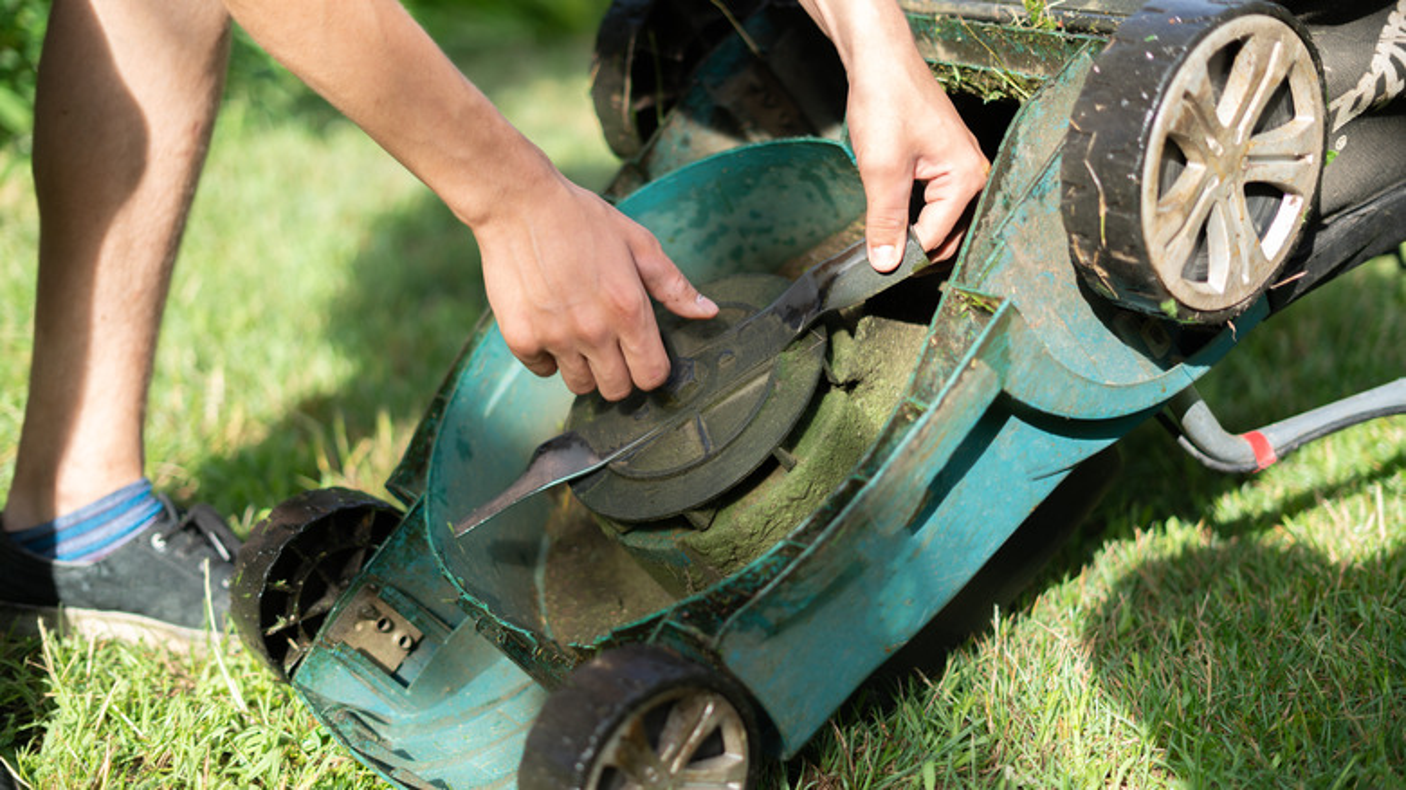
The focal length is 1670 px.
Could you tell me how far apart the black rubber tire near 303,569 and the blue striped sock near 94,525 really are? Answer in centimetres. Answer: Around 17.6 cm.
